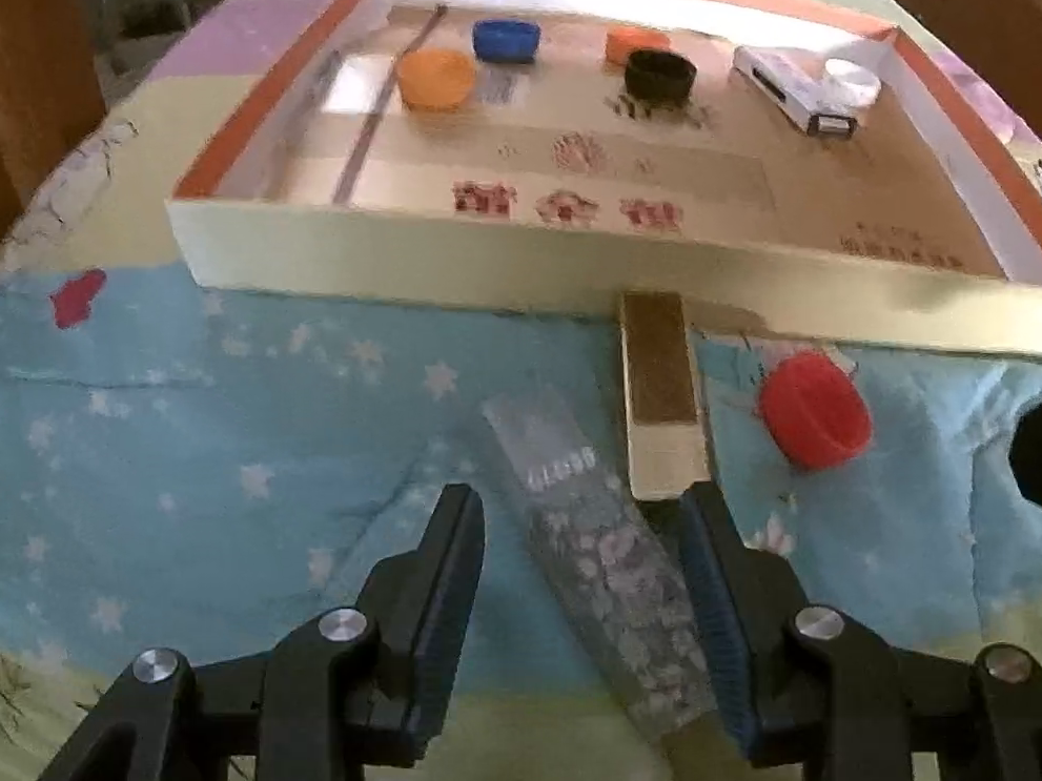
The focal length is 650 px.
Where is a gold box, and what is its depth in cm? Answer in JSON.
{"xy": [662, 399], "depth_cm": 14.5}
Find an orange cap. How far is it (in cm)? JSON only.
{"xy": [436, 79], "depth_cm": 23.0}
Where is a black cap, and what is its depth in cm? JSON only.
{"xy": [659, 76], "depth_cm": 24.6}
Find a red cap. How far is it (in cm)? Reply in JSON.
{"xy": [815, 412], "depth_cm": 15.1}
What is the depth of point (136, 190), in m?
0.19
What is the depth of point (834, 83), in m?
0.29
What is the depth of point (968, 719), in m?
0.06
